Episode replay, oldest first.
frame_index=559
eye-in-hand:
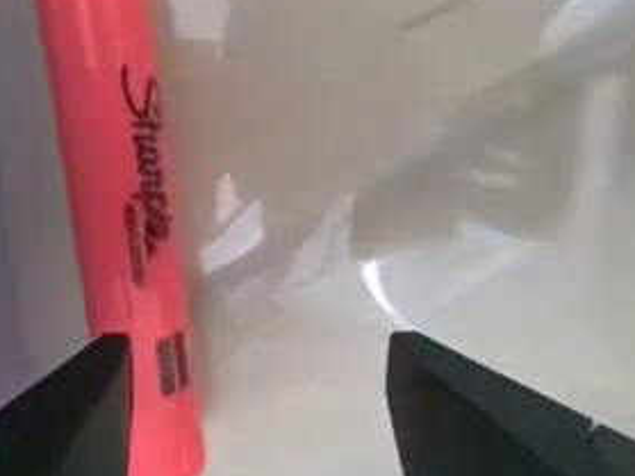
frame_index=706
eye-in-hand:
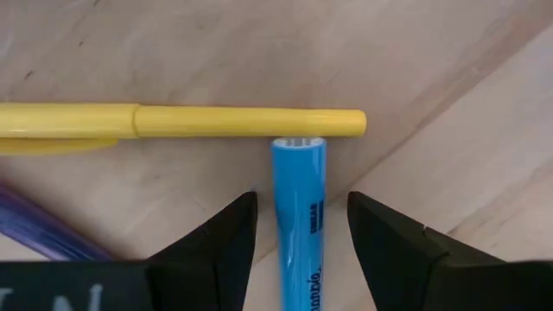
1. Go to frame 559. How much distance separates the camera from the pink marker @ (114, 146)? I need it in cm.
10.7
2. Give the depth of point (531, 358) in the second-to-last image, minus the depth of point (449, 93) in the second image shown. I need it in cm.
5.1
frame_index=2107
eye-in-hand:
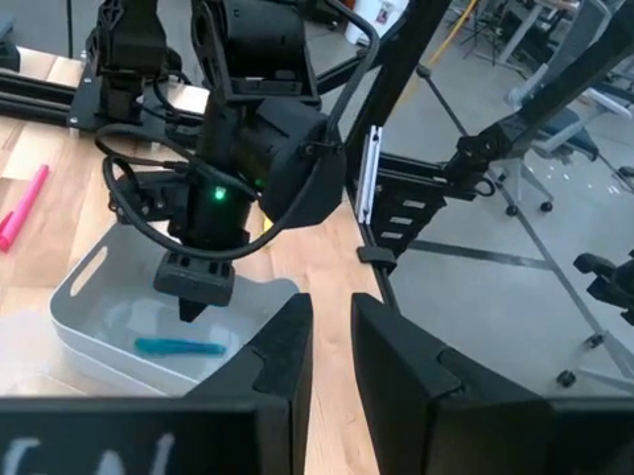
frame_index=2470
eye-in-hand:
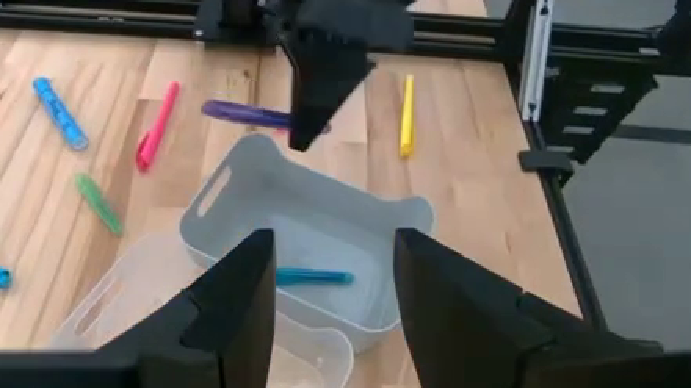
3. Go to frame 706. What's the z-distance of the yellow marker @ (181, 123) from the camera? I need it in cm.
9.1
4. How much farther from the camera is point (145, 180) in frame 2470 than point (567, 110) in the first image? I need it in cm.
39.1
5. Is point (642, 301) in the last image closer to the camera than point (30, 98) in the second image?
Nope.
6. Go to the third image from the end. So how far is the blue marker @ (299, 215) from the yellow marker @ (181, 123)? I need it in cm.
4.9
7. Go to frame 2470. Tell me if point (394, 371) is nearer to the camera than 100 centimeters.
Yep.
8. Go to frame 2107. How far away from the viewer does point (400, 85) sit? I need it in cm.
62.8
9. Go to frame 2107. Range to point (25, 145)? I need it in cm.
52.4
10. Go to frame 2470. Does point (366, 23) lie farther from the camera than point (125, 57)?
Nope.
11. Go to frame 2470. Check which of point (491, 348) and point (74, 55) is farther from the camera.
point (74, 55)
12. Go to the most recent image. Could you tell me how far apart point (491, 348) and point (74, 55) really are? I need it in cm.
68.8
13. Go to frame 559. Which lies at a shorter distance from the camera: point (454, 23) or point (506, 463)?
point (506, 463)
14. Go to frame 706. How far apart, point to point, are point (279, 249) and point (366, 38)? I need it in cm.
7.9
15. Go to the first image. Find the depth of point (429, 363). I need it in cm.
9.6
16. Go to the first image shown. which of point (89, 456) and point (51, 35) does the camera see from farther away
point (51, 35)
